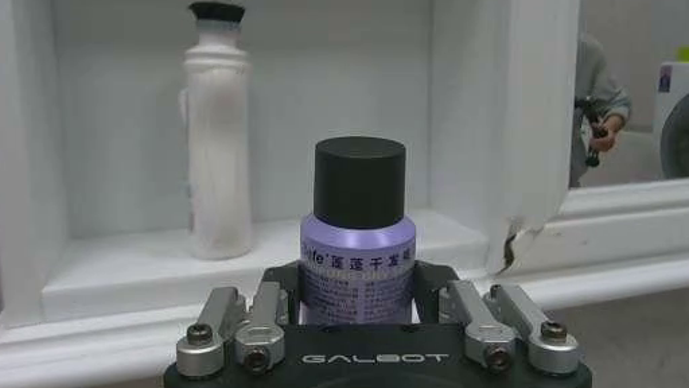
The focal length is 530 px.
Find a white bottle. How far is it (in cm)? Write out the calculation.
Location: (218, 140)
Edge pixels: (215, 1), (217, 259)
Apparent span = √((217 − 215)² + (259 − 1)²) = 258 px
Real span ≈ 14.5 cm
Depth = focal length × real span ÷ apparent span = 530 × 14.5 ÷ 258 = 29.8 cm
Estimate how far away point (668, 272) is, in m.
0.36
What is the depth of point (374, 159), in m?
0.18
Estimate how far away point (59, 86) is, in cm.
33.6
